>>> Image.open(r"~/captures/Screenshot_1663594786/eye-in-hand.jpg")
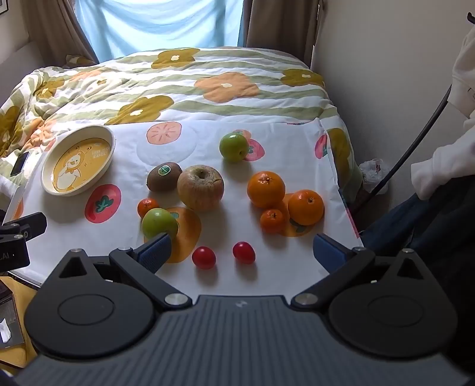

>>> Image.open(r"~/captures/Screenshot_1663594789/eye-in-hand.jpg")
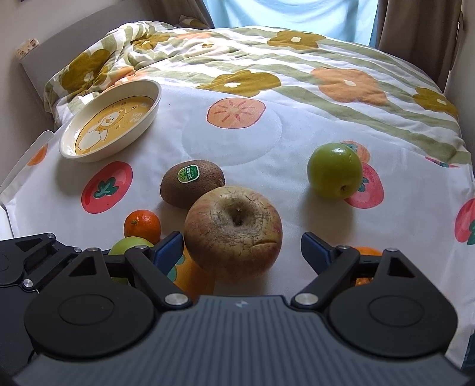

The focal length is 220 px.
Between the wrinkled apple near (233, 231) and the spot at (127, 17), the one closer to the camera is the wrinkled apple near (233, 231).
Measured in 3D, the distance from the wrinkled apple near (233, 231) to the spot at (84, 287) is 3 in.
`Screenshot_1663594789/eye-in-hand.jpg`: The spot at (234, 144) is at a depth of 10 in.
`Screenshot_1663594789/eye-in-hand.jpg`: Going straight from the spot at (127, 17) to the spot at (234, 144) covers 64 in.
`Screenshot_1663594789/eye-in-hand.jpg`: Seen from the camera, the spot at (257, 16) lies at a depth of 48 in.
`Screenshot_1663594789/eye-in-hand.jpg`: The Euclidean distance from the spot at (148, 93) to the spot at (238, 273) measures 14 in.
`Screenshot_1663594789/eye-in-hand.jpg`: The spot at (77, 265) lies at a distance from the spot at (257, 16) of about 66 in.
